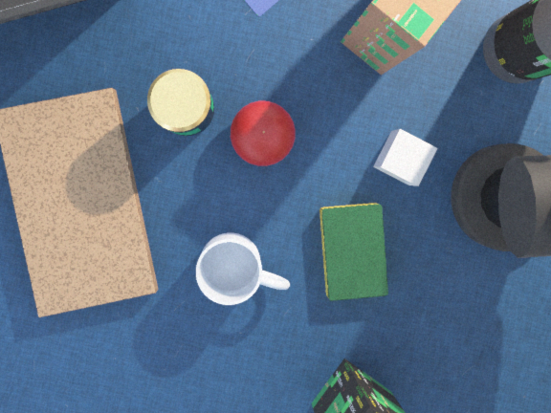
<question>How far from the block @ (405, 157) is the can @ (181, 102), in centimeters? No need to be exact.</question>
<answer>~27 centimeters.</answer>
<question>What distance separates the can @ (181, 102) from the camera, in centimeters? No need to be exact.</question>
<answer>~76 centimeters.</answer>
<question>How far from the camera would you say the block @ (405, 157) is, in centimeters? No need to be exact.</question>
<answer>~85 centimeters.</answer>
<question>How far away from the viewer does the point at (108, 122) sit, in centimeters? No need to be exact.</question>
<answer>~85 centimeters.</answer>
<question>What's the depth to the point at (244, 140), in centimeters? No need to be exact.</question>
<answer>~83 centimeters.</answer>
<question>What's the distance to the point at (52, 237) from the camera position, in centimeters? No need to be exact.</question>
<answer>~86 centimeters.</answer>
